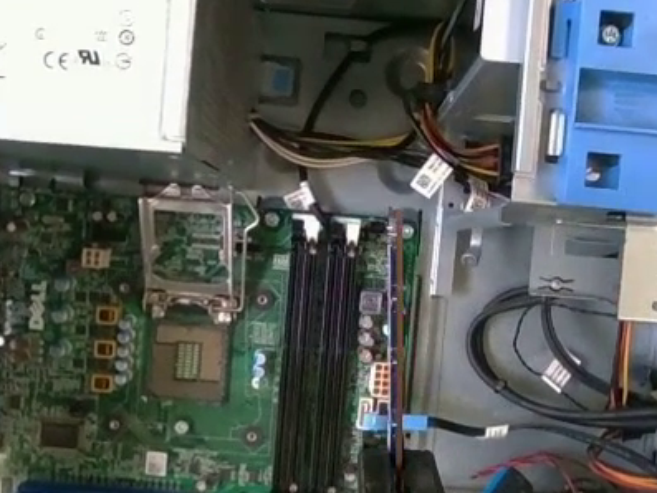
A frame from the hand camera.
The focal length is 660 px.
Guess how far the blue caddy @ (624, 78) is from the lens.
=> 20 centimetres
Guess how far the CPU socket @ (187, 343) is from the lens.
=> 35 centimetres
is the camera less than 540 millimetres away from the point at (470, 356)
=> Yes
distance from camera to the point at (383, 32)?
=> 36 centimetres
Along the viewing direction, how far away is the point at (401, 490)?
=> 14 centimetres
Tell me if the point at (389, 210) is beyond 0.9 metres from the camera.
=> No
